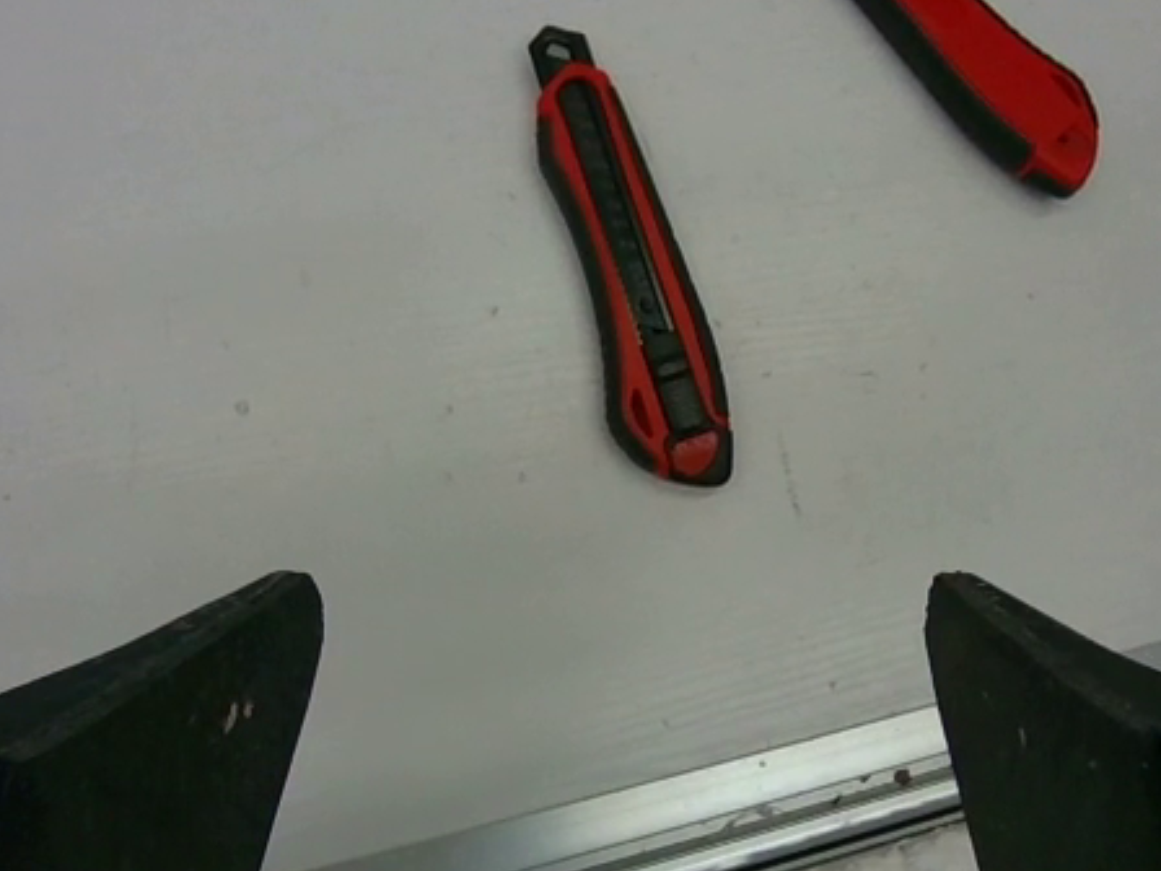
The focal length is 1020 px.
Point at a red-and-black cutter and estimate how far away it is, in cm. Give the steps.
Pixel: (667, 403)
Endpoints: (570, 32), (686, 484)
Size in pixels = sqrt((686 - 570)^2 + (484 - 32)^2) = 467 px
Physical size: about 15.4 cm
Depth = focal length * physical size / size in pixels = 1020 * 15.4 / 467 = 33.6 cm
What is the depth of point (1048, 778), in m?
0.104
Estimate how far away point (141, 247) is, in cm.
31.5
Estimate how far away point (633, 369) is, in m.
0.323
